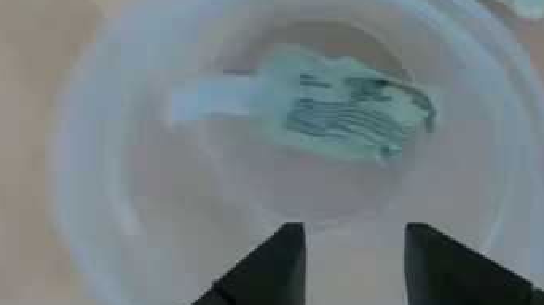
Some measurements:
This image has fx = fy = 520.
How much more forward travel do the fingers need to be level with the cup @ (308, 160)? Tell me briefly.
The cup @ (308, 160): 53 mm.
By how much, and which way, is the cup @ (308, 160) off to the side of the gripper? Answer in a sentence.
My estimate is 9 mm to the left.
